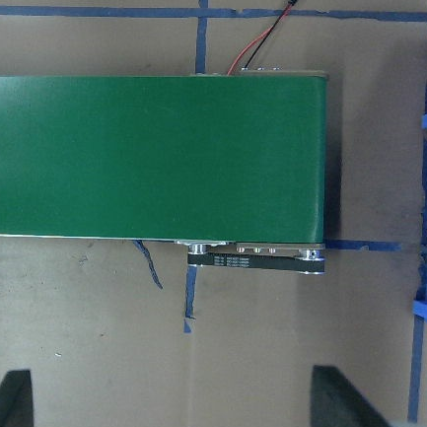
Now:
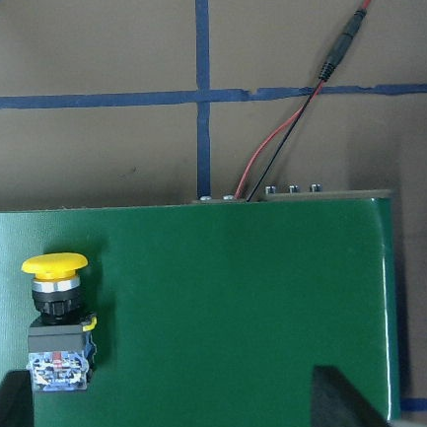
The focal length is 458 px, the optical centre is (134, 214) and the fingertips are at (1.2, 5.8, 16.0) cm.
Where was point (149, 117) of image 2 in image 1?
[161, 27]
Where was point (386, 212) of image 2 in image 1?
[323, 87]
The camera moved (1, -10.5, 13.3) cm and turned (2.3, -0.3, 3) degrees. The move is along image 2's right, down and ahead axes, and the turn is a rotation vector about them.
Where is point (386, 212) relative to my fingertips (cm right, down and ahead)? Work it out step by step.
Match in image 1: (323, 87)
Lens distortion: small
With the camera's turn undone = (323, 87) rotated by (-2.3, 0.3, -3) degrees = (317, 97)
Shift in y = 97 - 212 = -115 px
Pixels from centre = 97 - 214 = -117 px
Depth = (focal length · move down - pixels from centre · move ahead) / shift = (458 · (-10.5) - (-117) · 13.3) / (-115) = (-4809 - (-1556.1)) / (-115) = -3252.9 / (-115) = 28.3 cm
Right of the camera = (x - centre x) · depth / focal length = (386 - 134) · 28.3 / 458 = 15.6 cm
Down from the camera = (y - centre y) · depth / focal length = (212 - 214) · 28.3 / 458 = -0.1 cm
From the fingertips = (right, down, depth) - fingertips = (15.6, -0.1, 28.3) - (1.2, 5.8, 16.0) = (14.4, -5.9, 12.3) cm
If I closed now, would that point be between the fingertips? no
